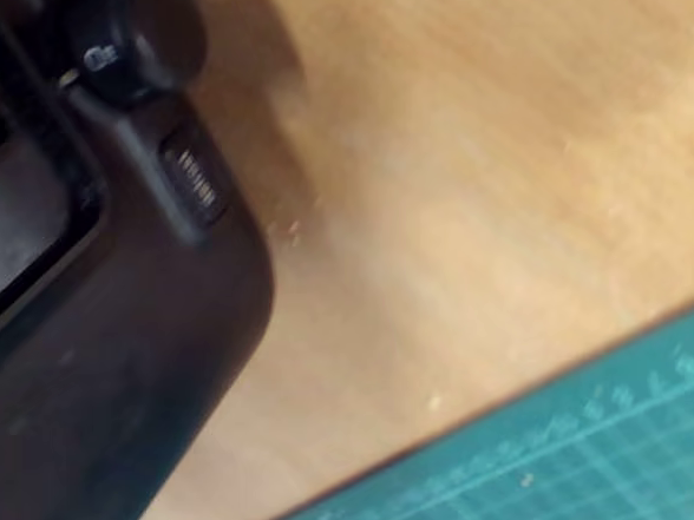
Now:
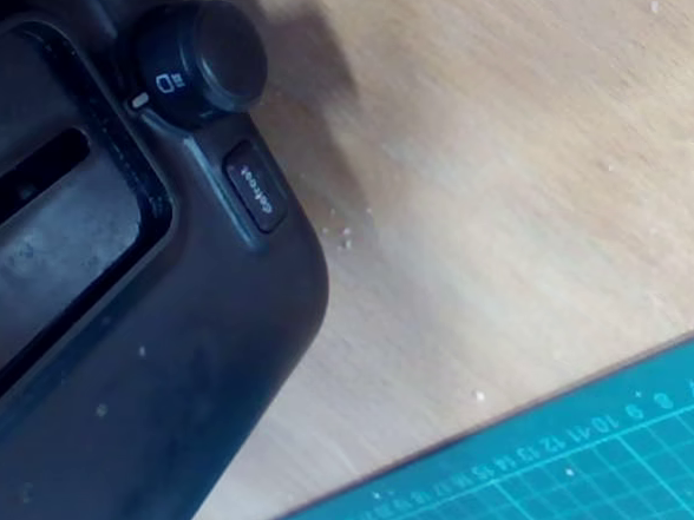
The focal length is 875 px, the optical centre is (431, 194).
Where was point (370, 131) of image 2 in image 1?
[318, 116]
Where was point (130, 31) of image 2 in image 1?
[57, 2]
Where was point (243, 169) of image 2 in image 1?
[182, 155]
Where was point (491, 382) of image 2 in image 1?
[446, 386]
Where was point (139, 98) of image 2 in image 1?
[67, 75]
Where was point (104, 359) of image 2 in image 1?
[28, 360]
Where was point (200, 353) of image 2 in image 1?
[136, 355]
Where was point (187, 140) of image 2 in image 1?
[120, 123]
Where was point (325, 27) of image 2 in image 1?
[269, 3]
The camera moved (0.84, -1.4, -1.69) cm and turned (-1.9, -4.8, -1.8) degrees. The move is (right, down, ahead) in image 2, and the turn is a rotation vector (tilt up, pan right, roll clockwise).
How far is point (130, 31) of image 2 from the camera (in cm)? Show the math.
Match in image 1: (57, 2)
Lens distortion: small
Without the rotation = (57, 2) rotated by (1.9, 4.8, 1.8) degrees = (145, -32)
Shift in y = -32 - 31 = -63 px
Pixels from centre = -32 - 194 = -226 px
Depth = (focal length * move down - pixels from centre * move ahead) / shift = (875 * (-1.4) - (-226) * (-1.69)) / (-63) = (-1225 - 381.94) / (-63) = -1606.94 / (-63) = 25.5 cm
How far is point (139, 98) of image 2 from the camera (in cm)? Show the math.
Match in image 1: (67, 75)
Lens distortion: small
Without the rotation = (67, 75) rotated by (1.9, 4.8, 1.8) degrees = (153, 39)
Shift in y = 39 - 98 = -59 px
Pixels from centre = 39 - 194 = -155 px
Depth = (focal length * move down - pixels from centre * move ahead) / shift = (875 * (-1.4) - (-155) * (-1.69)) / (-59) = (-1225 - 261.95) / (-59) = -1486.95 / (-59) = 25.2 cm
